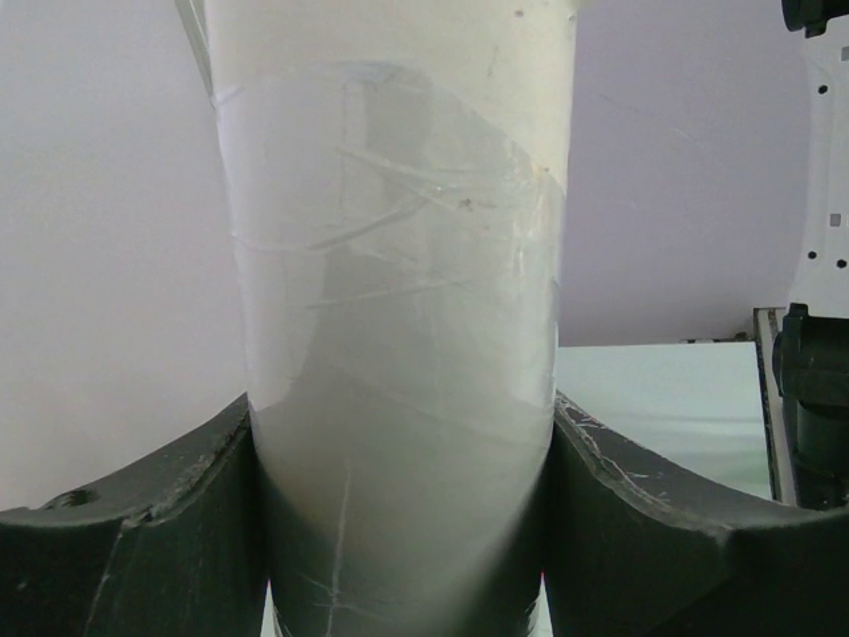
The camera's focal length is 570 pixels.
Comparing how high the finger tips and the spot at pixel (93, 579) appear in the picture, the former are higher.
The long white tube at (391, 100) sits 0.089 m from the gripper's fingertips.
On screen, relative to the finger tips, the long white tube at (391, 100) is higher.
